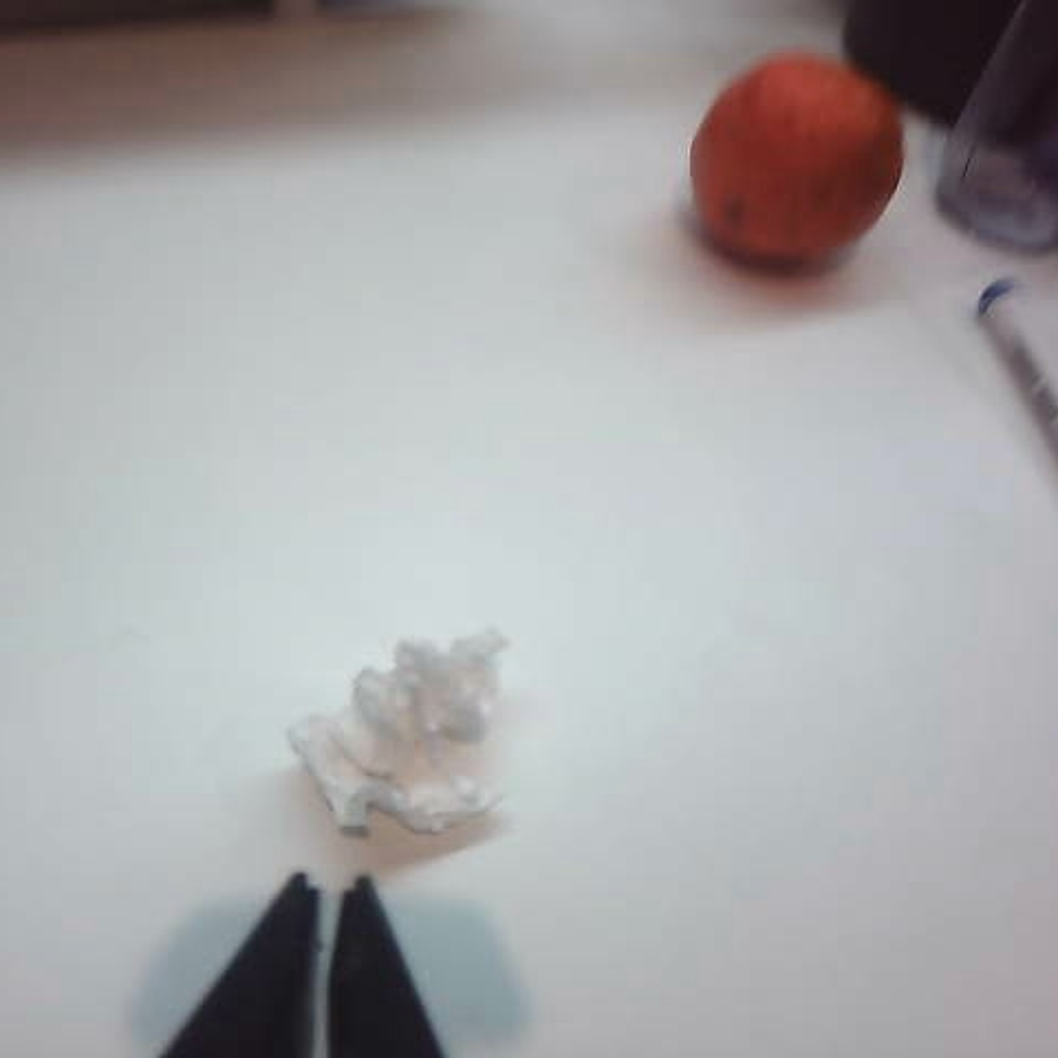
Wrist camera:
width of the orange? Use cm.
7.5 centimetres
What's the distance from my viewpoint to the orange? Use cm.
36.2 centimetres
